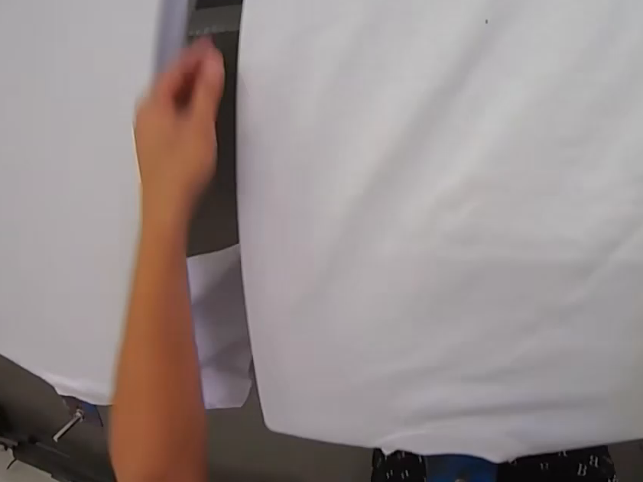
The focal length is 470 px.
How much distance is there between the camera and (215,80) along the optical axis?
0.35 meters

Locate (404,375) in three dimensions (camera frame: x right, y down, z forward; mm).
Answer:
(70, 121, 408)

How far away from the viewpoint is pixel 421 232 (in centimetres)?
37.3

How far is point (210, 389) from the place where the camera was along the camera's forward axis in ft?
1.73

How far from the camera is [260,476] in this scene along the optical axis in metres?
1.57

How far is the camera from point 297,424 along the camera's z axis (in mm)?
455

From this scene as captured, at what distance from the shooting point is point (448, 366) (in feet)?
1.30

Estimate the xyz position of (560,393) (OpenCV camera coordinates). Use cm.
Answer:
(21.0, 14.5, 37.5)

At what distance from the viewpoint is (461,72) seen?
1.100ft

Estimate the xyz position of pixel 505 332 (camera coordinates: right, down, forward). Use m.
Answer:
(0.153, 0.080, 0.374)

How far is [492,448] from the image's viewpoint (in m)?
0.41

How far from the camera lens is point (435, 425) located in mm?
415
